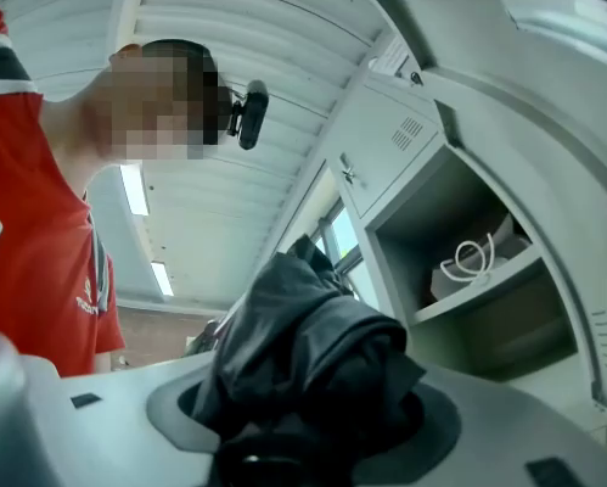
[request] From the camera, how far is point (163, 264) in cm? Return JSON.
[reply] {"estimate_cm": 225}
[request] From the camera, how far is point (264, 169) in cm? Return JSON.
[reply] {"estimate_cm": 183}
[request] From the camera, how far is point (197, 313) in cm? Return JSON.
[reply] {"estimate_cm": 378}
